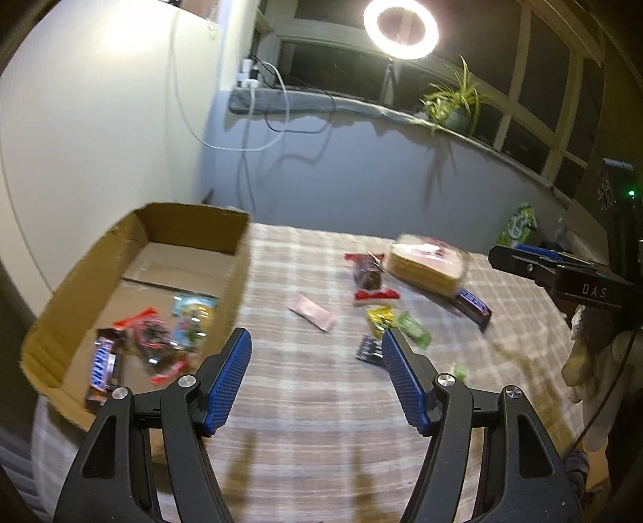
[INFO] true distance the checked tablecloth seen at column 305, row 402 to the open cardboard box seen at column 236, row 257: 14 cm
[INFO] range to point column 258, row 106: 56 cm
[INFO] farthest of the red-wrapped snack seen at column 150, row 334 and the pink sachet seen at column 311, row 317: the pink sachet
